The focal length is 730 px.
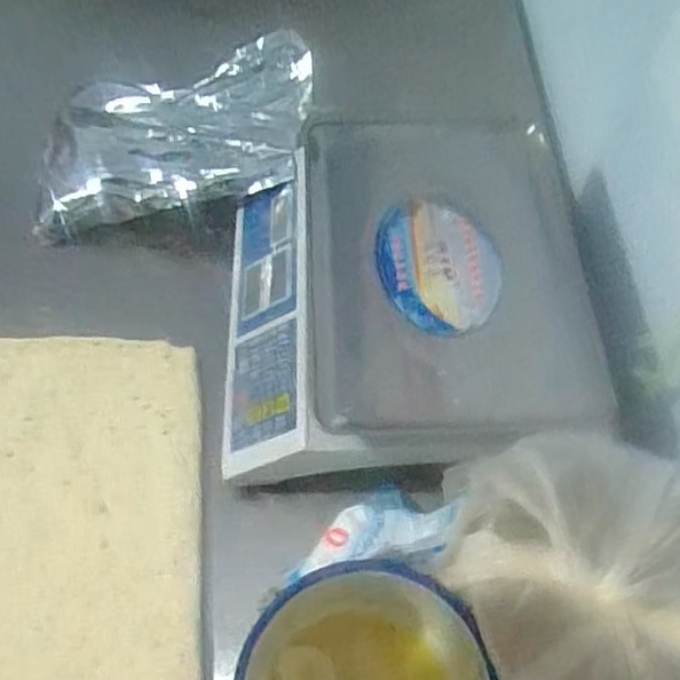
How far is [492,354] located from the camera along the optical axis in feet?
1.957

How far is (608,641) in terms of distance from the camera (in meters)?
0.439

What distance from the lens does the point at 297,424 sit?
23.03 inches

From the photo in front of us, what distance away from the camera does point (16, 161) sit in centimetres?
80.8

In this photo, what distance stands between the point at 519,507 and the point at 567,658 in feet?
0.313

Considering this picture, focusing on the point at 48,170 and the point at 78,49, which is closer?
the point at 48,170

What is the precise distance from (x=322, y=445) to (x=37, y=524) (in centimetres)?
26.1

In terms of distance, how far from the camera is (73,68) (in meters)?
0.884

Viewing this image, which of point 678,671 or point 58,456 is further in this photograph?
point 58,456

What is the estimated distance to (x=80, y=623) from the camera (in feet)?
1.883

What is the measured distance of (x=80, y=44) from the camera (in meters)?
0.909

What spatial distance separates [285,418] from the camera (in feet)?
1.952

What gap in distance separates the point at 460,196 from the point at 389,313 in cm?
16.6

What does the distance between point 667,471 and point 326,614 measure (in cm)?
27.8

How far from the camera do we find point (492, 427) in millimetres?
555

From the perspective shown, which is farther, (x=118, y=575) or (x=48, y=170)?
(x=48, y=170)

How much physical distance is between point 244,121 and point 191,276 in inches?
7.12

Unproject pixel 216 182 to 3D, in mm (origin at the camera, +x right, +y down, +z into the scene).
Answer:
(-128, -163, 754)

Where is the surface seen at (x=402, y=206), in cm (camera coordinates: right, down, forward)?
(5.9, -12.6, 68.5)

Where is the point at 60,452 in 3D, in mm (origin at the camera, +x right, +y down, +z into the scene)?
(-251, 101, 651)

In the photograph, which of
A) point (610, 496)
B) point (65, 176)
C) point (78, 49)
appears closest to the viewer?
point (610, 496)

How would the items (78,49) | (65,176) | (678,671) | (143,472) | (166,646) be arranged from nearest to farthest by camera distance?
(678,671) → (166,646) → (143,472) → (65,176) → (78,49)

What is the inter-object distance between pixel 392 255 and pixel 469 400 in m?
0.152
